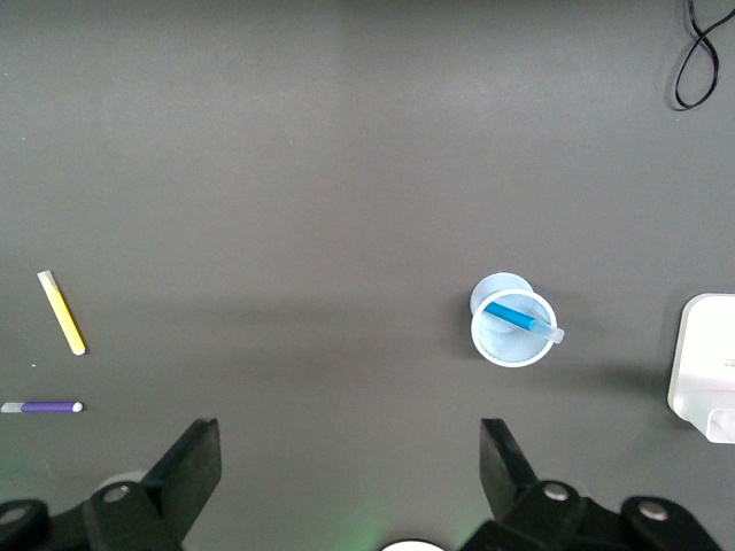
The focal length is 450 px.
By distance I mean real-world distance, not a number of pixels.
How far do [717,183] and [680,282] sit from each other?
0.123m

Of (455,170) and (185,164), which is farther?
(185,164)

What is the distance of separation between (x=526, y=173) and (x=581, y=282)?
155 millimetres

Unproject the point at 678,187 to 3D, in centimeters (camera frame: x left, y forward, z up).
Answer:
(-36.3, 52.0, 10.6)

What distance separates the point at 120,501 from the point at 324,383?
537 mm

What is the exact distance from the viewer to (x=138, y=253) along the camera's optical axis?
0.618 m

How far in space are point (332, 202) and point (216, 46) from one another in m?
0.237

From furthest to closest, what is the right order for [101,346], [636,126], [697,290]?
[101,346]
[697,290]
[636,126]

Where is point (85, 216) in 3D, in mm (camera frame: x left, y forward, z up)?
(398, 615, 85)

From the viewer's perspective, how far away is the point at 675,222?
1.735 ft

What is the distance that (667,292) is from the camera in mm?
548

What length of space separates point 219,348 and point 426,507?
38.5 cm

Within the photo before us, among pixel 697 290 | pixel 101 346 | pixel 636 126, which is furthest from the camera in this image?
pixel 101 346

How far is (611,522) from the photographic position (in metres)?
0.099

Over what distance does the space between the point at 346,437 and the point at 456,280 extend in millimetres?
282

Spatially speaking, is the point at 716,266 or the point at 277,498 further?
the point at 277,498

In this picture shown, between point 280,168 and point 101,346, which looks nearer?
point 280,168

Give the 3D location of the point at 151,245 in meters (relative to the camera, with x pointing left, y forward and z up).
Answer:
(0.305, 0.613, 0.044)

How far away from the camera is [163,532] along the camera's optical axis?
0.085 metres

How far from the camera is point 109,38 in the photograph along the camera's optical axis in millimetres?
555

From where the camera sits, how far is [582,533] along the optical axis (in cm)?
9.5

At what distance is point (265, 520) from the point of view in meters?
0.697

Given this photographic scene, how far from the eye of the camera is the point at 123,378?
0.668 m
